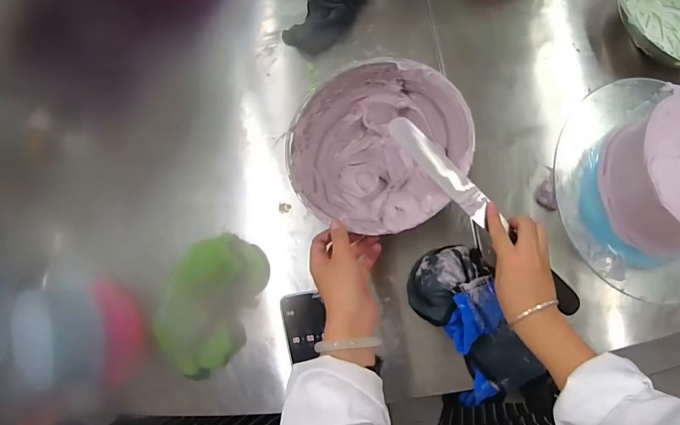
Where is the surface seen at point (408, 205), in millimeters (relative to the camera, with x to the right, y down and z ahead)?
(80, -8, 486)

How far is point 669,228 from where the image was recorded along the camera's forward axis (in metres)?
0.379

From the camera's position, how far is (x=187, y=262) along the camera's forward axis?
2.056 feet

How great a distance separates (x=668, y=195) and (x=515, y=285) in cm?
18.5

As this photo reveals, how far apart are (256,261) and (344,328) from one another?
23.8 cm

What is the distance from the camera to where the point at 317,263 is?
1.507 feet

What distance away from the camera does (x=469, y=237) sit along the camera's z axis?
0.541 metres

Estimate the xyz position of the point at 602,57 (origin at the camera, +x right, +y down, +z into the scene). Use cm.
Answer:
(44.6, -29.0, 59.8)

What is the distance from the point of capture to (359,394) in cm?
36.5

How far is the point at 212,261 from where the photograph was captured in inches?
24.35

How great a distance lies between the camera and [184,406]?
23.74 inches

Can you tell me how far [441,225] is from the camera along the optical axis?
571 millimetres

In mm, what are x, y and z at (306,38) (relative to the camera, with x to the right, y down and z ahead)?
(-64, -271, 616)

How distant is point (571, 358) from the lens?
354mm
